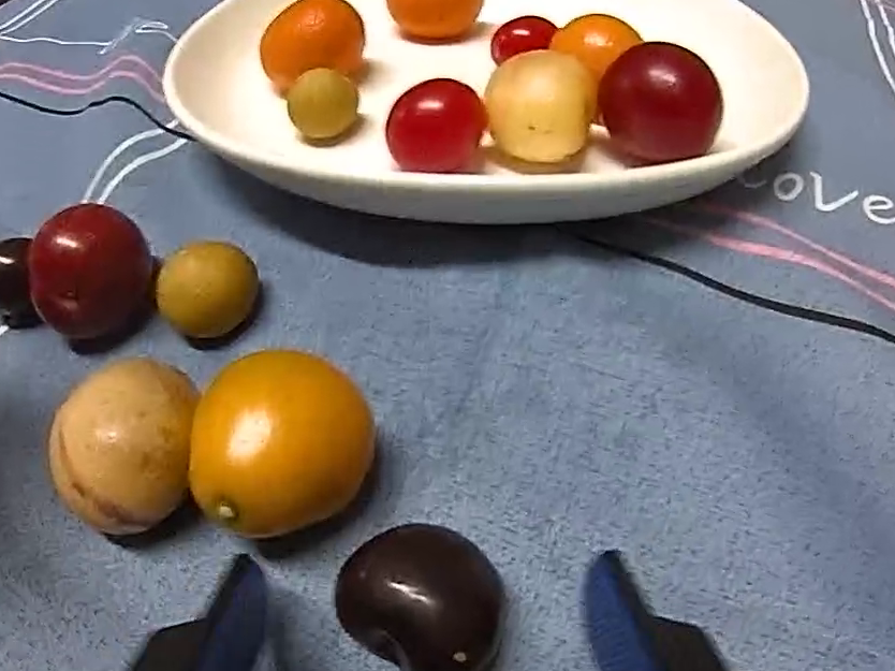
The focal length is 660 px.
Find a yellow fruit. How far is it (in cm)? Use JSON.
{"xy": [280, 450], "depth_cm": 11.8}
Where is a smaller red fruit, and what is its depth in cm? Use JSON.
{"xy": [525, 33], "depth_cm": 22.5}
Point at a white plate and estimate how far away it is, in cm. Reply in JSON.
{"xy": [221, 97], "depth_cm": 23.5}
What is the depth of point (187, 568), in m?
0.134
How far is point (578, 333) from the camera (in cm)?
16.1
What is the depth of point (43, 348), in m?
0.179
